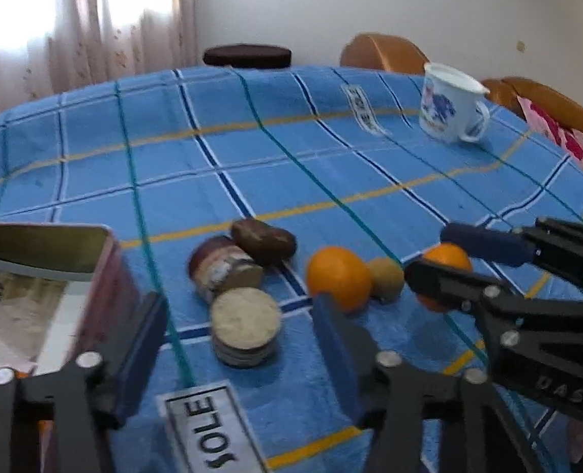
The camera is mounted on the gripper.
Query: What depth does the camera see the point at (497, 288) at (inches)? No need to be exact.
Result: 4 in.
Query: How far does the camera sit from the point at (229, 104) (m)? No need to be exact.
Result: 0.34 m.
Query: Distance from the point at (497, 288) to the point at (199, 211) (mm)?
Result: 204 mm.
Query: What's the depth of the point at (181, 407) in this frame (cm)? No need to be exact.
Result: 12 cm.
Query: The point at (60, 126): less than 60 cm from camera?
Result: Yep.
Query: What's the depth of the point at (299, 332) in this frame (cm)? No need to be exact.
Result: 17 cm.
